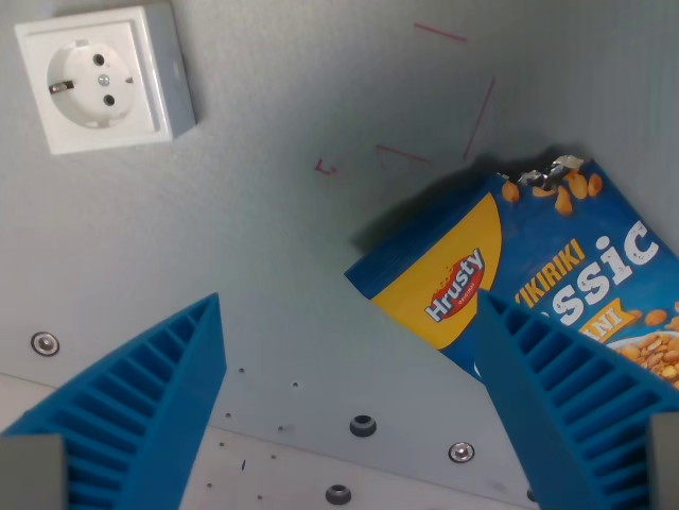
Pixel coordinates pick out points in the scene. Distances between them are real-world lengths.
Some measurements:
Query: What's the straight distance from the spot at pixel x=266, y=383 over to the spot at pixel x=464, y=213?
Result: Roughly 185 mm
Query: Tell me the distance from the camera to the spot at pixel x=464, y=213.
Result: Roughly 366 mm
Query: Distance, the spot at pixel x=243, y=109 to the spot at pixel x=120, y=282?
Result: Roughly 139 mm
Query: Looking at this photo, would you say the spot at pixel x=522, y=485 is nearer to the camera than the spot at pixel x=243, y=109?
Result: No
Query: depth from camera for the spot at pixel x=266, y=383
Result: Roughly 450 mm
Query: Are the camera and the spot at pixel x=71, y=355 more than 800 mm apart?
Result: No
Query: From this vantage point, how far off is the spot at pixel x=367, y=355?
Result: Roughly 441 mm
